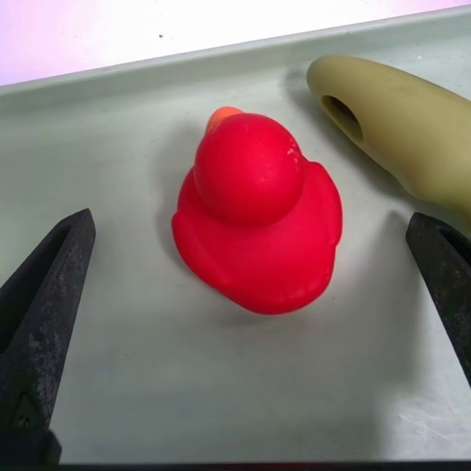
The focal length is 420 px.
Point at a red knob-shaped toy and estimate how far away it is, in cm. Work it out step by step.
Location: (258, 214)
Endpoints: (229, 297), (294, 140)
Size in the image = sqrt((294 - 229)^2 + (297 - 140)^2) = 170 px
Real size ≈ 4.4 cm
Depth = focal length * real size / size in the image = 420 * 4.4 / 170 = 10.9 cm
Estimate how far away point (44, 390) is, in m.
0.09
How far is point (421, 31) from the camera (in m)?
0.14
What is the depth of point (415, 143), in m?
0.11
